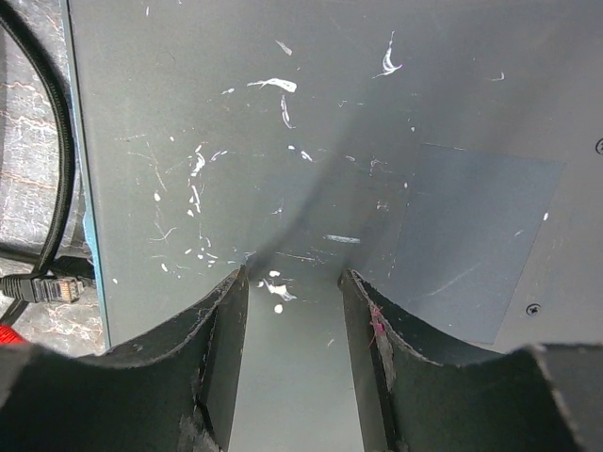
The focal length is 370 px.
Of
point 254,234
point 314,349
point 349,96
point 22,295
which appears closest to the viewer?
point 349,96

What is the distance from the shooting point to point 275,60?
12.7cm

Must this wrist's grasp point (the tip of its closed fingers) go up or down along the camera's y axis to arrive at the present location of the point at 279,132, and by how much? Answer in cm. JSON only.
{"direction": "up", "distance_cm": 5.6}

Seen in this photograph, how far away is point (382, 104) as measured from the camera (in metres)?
0.13

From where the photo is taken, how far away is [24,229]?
20.7 centimetres

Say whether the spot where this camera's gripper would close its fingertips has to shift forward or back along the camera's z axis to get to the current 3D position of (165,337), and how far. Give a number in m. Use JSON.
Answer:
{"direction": "back", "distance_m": 0.067}

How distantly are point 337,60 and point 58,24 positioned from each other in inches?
5.23

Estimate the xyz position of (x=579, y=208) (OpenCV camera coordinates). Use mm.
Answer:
(107, -7, 140)

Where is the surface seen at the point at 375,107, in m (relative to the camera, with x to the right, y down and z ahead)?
(0.027, -0.043, 0.131)

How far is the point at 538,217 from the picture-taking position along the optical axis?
0.14 m

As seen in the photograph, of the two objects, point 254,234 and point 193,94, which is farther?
point 254,234

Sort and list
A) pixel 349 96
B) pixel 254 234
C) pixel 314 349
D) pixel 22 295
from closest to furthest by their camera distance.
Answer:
pixel 349 96 < pixel 254 234 < pixel 314 349 < pixel 22 295

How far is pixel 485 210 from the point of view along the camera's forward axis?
143 mm

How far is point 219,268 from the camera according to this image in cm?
16.2

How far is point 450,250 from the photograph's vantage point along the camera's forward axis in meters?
0.15

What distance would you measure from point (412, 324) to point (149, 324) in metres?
0.13

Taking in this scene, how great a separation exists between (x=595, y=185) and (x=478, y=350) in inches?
4.29

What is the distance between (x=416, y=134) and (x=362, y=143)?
20 millimetres

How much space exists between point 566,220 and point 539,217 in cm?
1.1

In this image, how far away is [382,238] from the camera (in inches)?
5.93

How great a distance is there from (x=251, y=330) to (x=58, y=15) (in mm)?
167

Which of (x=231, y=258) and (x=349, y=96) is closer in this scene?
(x=349, y=96)

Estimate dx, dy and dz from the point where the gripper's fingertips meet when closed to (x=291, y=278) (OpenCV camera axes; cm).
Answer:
(-0.2, 0.2, 1.2)

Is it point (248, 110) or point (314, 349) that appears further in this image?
point (314, 349)

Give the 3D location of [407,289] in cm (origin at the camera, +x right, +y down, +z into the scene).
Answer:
(4.6, 2.7, 15.9)

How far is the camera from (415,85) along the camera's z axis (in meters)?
0.13

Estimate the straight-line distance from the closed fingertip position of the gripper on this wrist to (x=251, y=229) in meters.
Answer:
0.03
